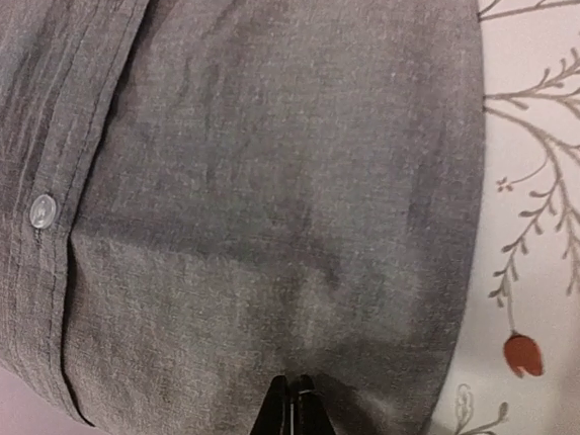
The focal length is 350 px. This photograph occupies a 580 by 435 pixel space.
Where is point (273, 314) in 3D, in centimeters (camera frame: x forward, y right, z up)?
(9.2, -0.4, -2.6)

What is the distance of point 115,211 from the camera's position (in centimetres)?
11.0

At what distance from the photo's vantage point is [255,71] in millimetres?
104

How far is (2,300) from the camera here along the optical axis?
114 mm

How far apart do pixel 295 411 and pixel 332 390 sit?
1.3cm

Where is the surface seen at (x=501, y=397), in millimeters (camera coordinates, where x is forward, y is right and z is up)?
(63, 49, -42)

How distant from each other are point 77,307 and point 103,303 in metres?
0.015

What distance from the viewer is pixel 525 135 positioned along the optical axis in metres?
0.068

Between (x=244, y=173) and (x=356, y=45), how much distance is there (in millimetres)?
52

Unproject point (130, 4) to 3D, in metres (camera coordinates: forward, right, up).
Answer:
(0.121, -0.071, 0.094)

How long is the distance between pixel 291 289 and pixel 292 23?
3.31 inches

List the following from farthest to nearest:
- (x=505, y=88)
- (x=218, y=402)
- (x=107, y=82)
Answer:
1. (x=107, y=82)
2. (x=218, y=402)
3. (x=505, y=88)

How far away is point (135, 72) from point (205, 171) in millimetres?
58

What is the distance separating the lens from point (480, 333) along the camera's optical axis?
0.072 m

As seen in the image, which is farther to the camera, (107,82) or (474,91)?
(107,82)

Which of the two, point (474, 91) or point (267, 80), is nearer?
point (474, 91)

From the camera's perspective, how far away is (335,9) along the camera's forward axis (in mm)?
98

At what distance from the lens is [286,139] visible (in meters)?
0.099

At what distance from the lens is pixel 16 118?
0.129 m

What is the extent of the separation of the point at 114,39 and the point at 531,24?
0.152 meters

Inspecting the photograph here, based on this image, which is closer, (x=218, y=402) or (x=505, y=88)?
(x=505, y=88)

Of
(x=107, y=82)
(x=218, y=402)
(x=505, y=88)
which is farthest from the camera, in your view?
(x=107, y=82)

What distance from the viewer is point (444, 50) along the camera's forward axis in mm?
84
